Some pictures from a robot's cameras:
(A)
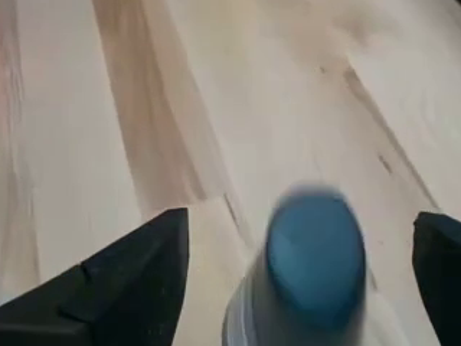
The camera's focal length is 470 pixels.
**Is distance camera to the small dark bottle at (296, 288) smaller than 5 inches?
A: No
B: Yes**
B

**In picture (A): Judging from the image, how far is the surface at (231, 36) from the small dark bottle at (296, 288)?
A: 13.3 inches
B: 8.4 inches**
B

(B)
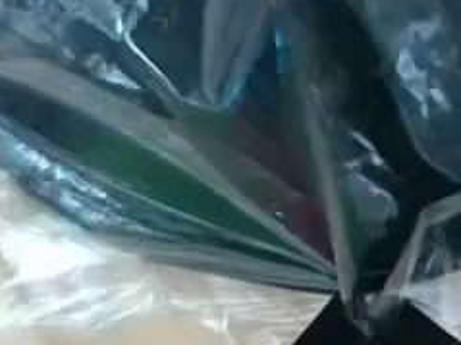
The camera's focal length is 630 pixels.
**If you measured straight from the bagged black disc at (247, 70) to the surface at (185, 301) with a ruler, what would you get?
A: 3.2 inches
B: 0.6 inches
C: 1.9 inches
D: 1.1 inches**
C

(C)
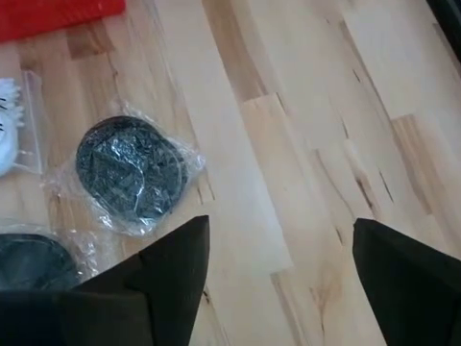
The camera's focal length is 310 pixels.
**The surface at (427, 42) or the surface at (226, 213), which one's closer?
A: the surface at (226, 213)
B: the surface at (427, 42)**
A

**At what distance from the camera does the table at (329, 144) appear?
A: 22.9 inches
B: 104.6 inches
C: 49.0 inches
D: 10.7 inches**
D

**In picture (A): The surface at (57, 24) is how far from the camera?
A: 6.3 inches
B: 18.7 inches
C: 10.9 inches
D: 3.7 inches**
C

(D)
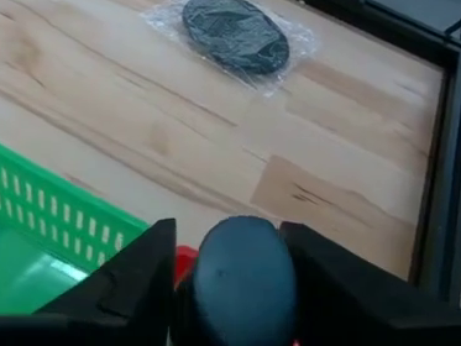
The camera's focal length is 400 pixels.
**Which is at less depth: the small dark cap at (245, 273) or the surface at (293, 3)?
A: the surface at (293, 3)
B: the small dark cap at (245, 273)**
B

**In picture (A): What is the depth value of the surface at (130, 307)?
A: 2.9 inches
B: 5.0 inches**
A

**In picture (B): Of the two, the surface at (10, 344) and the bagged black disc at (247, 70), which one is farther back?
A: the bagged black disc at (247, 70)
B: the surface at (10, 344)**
B

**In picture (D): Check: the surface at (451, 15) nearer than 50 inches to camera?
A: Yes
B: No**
B

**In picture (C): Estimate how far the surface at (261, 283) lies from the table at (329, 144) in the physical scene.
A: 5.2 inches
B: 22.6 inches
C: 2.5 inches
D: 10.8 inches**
A

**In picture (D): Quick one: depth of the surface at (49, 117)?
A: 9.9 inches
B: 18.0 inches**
A

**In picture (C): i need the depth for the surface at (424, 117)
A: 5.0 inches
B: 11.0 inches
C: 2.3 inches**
B

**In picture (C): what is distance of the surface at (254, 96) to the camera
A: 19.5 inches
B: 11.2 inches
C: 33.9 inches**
B

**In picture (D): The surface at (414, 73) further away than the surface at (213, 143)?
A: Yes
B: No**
A

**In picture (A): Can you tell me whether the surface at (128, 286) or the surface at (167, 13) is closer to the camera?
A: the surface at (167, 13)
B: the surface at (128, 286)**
B

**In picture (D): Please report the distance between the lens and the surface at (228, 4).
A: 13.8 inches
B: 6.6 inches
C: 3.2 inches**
A

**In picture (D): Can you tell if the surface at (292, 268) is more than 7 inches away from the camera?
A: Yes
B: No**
B

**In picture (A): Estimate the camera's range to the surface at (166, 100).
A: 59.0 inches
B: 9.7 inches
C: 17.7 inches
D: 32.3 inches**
B

